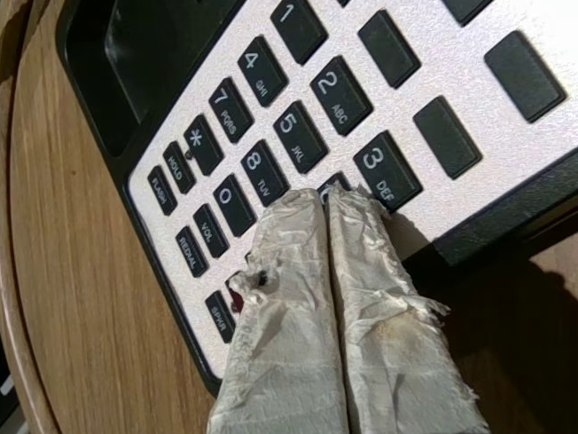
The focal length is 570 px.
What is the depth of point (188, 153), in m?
0.168
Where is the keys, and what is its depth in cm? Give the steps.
Location: (299, 132)
Endpoints: (284, 110), (315, 165)
Size in the image = sqrt((315 - 284)^2 + (165 - 110)^2) = 63 px
True size ≈ 1.6 cm
Distance = focal length * true size / size in the image = 570 * 1.6 / 63 = 14.5 cm
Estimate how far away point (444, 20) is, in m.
0.107
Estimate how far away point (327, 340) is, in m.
0.086
